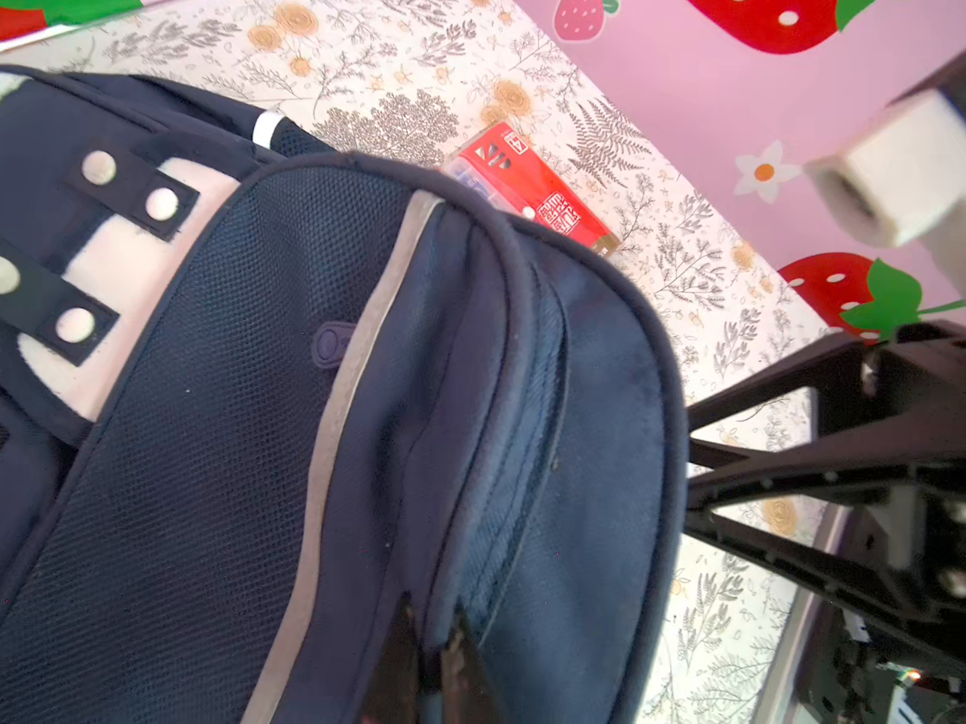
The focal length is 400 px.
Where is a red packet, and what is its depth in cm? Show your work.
Position in the image: (532, 188)
Edge pixels: (466, 141), (616, 243)
Apparent span = √((616 − 466)² + (243 − 141)²) = 181 px
Physical span ≈ 17.2 cm
Distance from the camera = focal length × physical span / apparent span = 400 × 17.2 / 181 = 38.0 cm
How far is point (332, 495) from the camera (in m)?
0.13
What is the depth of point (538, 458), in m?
0.09
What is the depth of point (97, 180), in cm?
19.4
